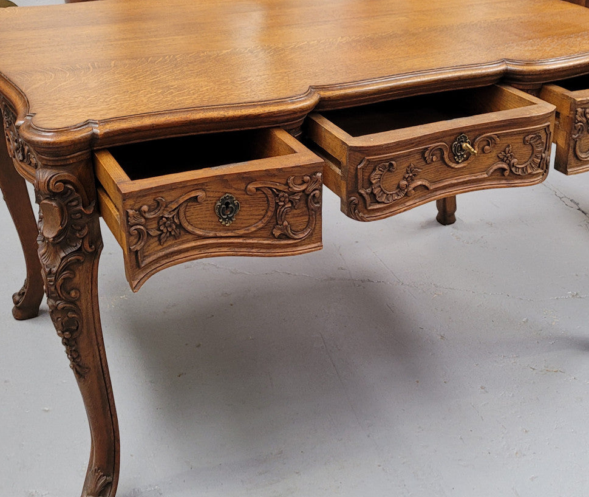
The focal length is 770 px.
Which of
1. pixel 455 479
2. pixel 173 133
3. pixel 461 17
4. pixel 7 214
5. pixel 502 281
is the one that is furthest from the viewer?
pixel 7 214

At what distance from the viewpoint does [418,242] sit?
214 cm

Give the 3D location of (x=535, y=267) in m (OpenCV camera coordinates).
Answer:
(0.63, 0.05, 2.01)

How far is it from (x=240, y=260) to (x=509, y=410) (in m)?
0.84

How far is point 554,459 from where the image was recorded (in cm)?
139

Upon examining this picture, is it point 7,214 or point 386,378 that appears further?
point 7,214

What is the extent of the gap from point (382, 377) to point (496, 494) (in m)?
0.37

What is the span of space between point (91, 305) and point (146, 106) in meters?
0.31

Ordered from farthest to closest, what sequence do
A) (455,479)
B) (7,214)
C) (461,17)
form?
(7,214), (461,17), (455,479)

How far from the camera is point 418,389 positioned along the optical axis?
158 centimetres

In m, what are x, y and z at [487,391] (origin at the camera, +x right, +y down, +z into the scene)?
(0.39, 0.29, 1.57)

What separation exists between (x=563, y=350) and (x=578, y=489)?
16.7 inches

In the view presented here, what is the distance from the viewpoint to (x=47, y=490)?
1.35 meters

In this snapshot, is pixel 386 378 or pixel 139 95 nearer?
pixel 139 95

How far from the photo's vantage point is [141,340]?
1746 mm

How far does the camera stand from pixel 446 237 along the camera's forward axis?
2.16 metres

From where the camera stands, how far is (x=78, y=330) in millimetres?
1169

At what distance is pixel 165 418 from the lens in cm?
151

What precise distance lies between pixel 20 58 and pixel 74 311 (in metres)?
0.49

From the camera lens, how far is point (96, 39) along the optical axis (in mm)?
1475

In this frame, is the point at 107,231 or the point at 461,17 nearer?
the point at 461,17

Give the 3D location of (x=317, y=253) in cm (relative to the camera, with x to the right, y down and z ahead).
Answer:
(6, 1, 210)

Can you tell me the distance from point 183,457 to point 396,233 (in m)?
1.01
